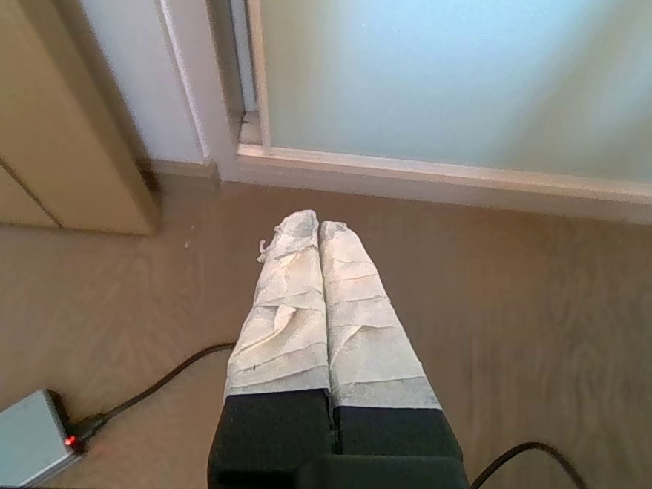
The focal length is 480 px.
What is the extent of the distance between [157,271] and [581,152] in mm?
649

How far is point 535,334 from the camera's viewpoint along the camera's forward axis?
75.1cm

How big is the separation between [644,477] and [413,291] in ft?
1.232

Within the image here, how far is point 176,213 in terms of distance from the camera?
2.598 ft

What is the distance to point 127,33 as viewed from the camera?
1.709 feet

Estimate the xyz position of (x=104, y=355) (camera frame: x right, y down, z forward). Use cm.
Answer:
(-32.9, 16.6, 68.5)

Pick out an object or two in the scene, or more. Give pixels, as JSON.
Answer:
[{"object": "black cable", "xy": [149, 392]}]

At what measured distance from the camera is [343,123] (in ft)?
2.308

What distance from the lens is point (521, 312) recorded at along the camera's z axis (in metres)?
0.765

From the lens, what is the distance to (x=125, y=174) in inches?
23.75

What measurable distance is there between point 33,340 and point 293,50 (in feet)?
1.853

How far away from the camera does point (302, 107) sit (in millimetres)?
678

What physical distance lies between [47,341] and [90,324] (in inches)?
2.65

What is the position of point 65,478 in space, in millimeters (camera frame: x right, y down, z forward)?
(-352, 318, 611)

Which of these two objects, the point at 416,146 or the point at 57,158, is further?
the point at 416,146

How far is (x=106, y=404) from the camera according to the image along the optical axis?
65.5cm
